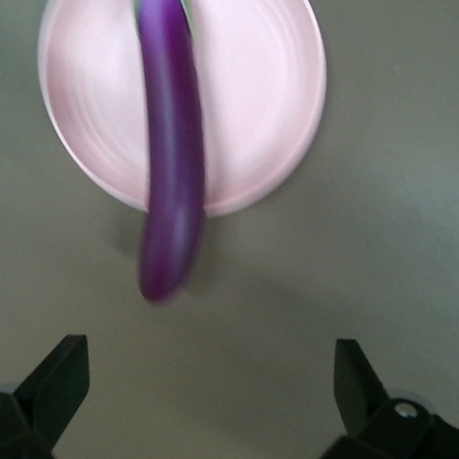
If the gripper were to line up with the eggplant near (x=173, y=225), would it shift left or right?

left

Distance from the jaw tips to the eggplant along the approach axis in mm? Number only.

117

Give the vertical distance between the gripper's pointing direction and the eggplant in the hand-mounted camera view. (Unit: mm) Number only. Count up as positive.

38

